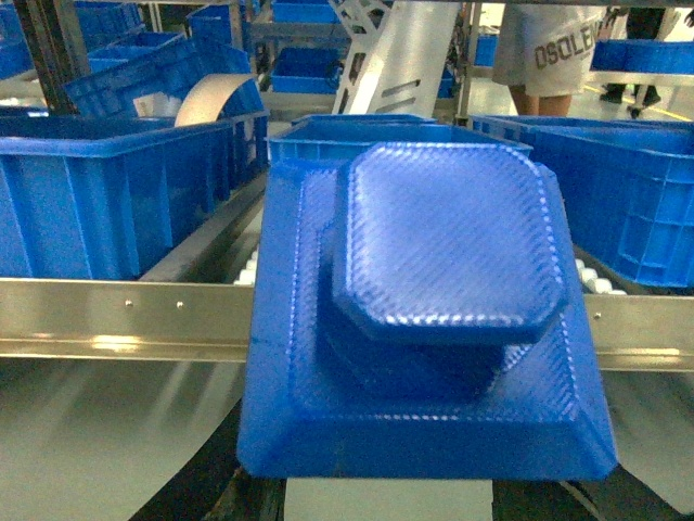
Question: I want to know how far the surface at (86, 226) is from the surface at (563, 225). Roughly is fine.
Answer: 506 mm

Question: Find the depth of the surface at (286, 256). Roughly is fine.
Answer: 64 mm

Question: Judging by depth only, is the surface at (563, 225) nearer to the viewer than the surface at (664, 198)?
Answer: yes

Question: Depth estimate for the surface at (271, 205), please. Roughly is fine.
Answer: 67 mm

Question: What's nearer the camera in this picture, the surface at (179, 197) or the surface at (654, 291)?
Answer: the surface at (654, 291)

